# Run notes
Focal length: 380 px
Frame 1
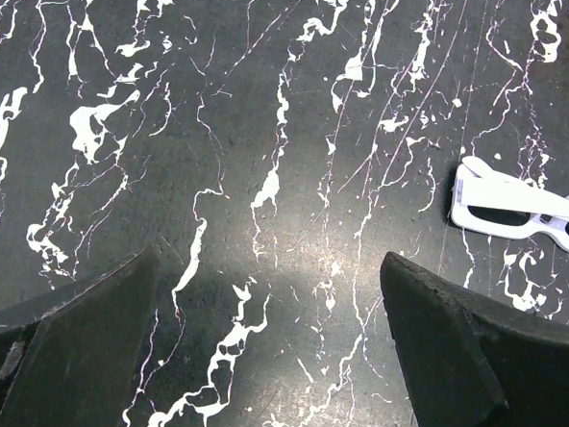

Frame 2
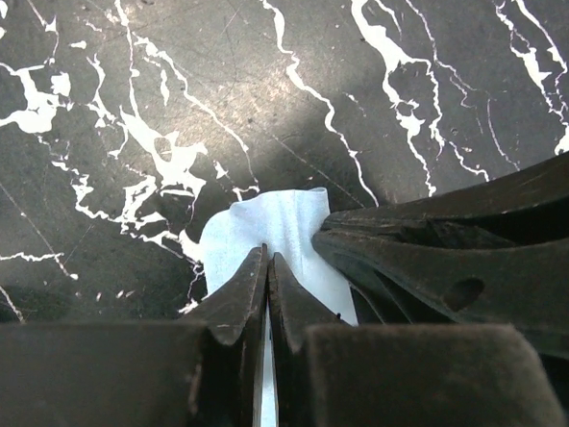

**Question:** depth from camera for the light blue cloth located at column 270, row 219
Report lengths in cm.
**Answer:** 15.0

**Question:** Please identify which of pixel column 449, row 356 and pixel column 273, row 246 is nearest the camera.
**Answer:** pixel column 449, row 356

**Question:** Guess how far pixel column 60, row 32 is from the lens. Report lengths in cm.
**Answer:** 12.9

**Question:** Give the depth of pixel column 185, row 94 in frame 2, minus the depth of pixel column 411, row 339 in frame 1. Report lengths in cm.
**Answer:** 2.3

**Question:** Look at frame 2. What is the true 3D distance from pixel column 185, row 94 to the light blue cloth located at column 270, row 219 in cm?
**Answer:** 5.8

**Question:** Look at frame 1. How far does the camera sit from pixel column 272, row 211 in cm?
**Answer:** 25.1

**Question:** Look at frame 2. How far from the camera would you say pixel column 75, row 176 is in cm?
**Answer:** 13.5

